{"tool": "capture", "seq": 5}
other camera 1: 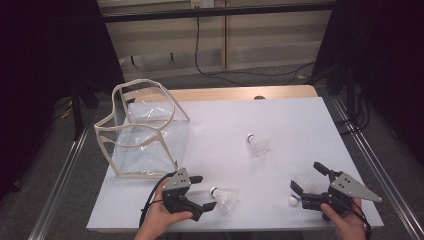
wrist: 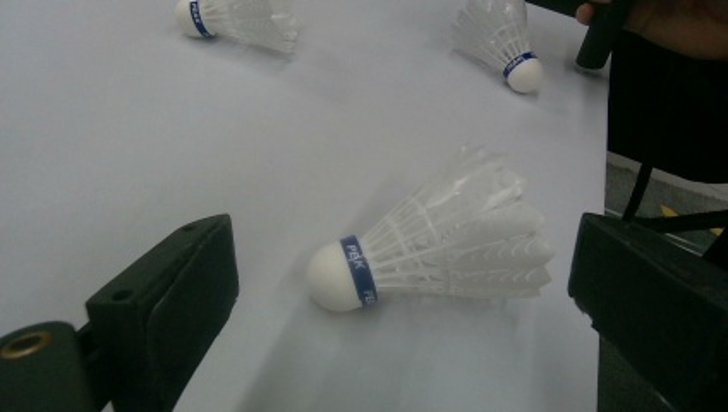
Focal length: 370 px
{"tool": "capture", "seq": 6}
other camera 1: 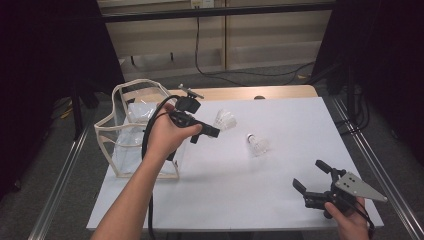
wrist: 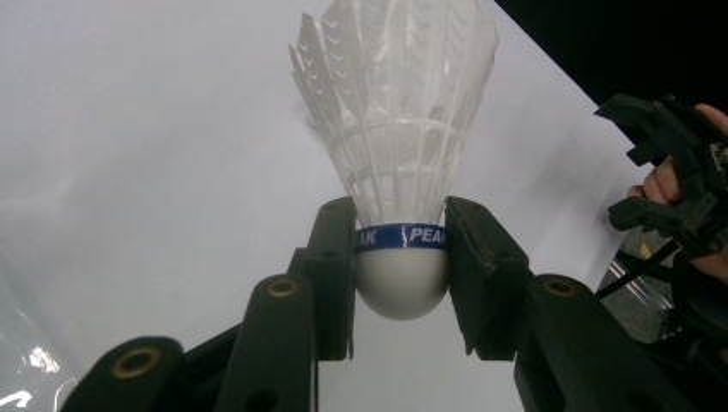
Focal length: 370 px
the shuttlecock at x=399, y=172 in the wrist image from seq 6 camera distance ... 3.3 inches.
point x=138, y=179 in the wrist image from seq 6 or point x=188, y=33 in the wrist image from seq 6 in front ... Point x=138, y=179 in the wrist image from seq 6.
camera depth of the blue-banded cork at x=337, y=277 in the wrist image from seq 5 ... 5.1 inches.
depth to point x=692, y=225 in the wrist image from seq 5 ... 44.3 inches.
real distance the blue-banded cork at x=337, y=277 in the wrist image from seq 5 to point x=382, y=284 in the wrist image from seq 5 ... 0.6 inches.
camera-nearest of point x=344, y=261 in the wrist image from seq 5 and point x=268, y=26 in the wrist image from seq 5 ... Point x=344, y=261 in the wrist image from seq 5.
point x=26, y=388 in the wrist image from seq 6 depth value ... 7.8 inches.
